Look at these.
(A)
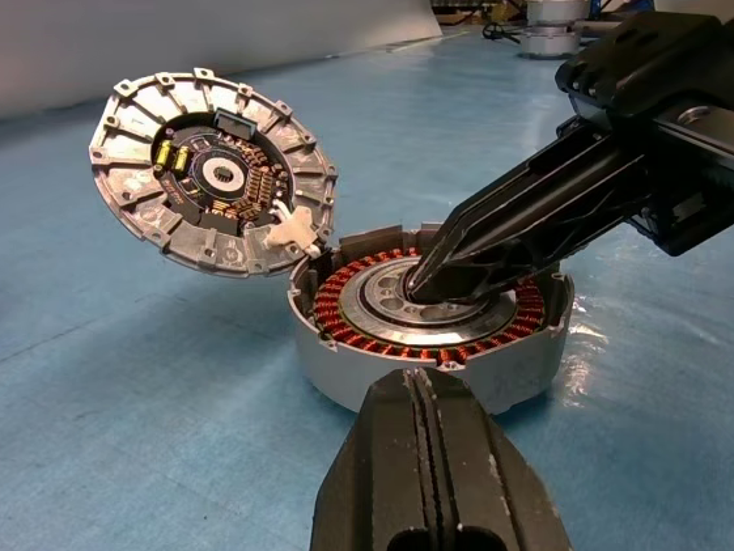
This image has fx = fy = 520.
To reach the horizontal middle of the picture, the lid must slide right.
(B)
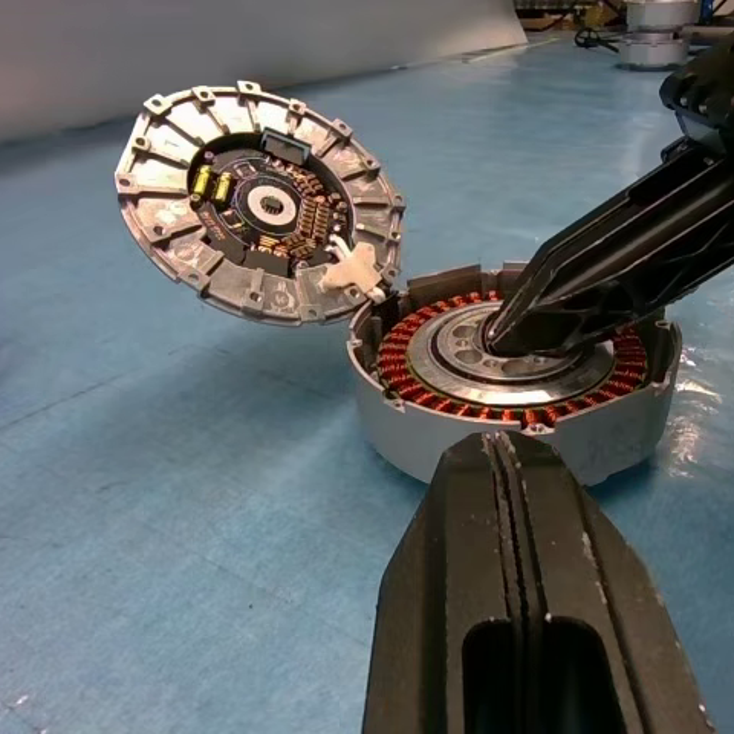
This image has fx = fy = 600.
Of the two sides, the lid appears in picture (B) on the left.
